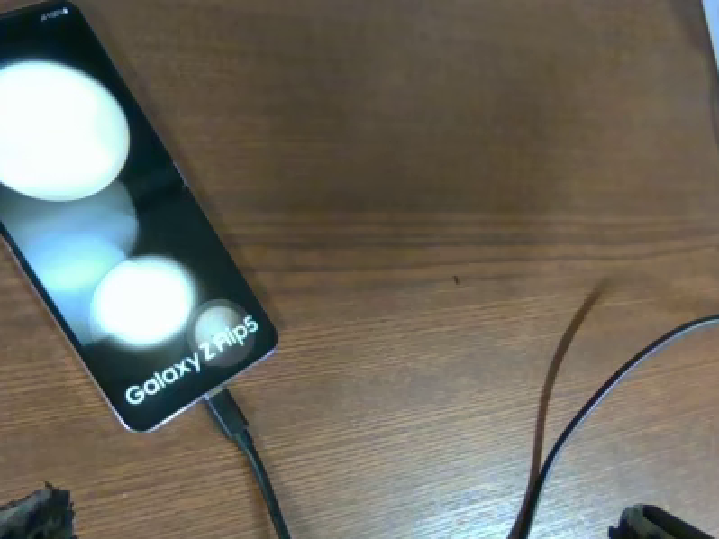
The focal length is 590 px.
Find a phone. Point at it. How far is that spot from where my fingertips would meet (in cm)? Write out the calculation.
Where the fingertips would meet: at (348, 533), depth: about 9.5 cm
Phone: at (15, 83), depth: about 22.0 cm
Forward = object depth - fingertip depth = 22.0 - 9.5 = 12.5 cm
Right of the fingertips: about -12.8 cm
Down from the fingertips: about -12.5 cm
Distance = sqrt(forward^2 + right^2 + down^2) = sqrt(12.5^2 + (-12.8)^2 + (-12.5)^2) = 21.8 cm
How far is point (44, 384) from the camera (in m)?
0.216
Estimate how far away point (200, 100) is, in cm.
25.8
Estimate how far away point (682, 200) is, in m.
0.389
